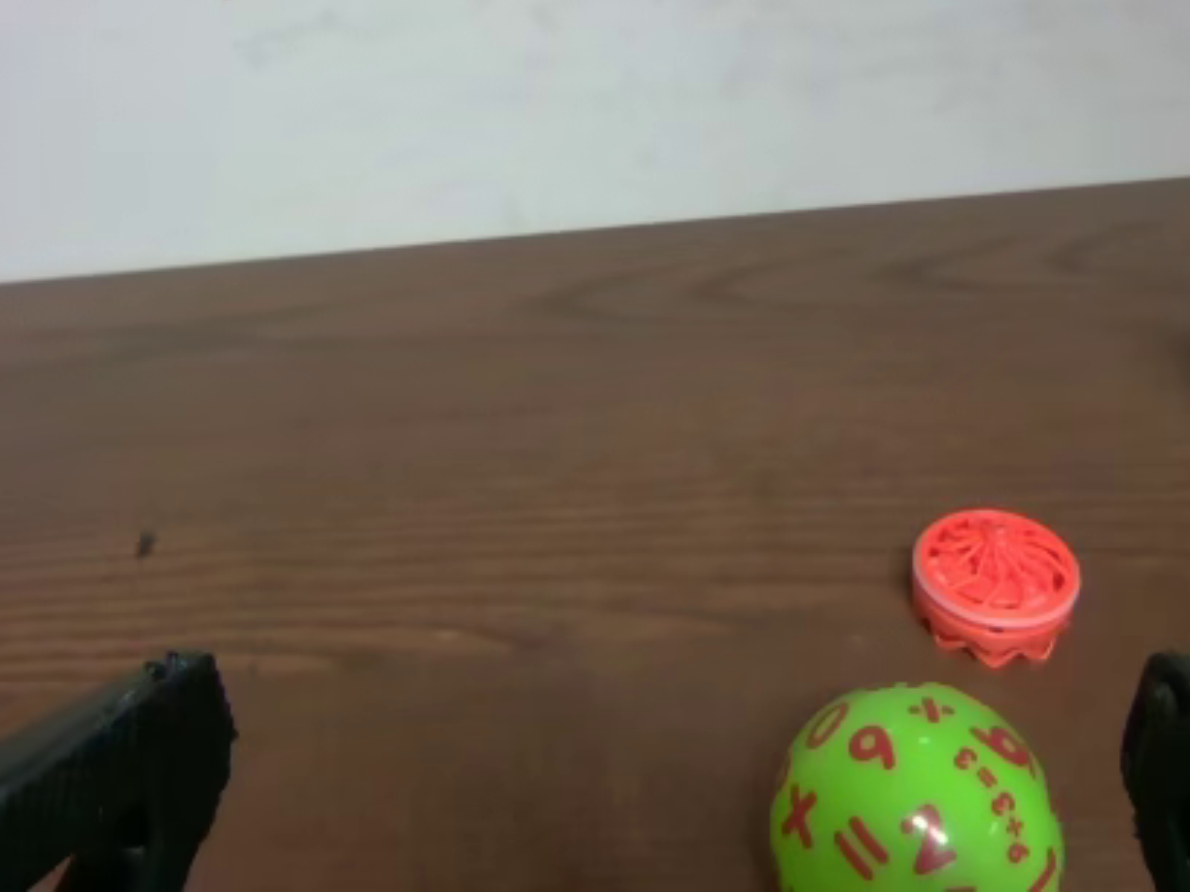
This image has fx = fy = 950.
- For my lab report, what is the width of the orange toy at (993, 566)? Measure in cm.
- about 5.0 cm
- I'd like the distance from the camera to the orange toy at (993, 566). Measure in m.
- about 0.304 m
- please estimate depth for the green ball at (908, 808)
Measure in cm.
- about 19.7 cm
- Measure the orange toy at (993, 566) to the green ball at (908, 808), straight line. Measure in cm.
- about 12.4 cm
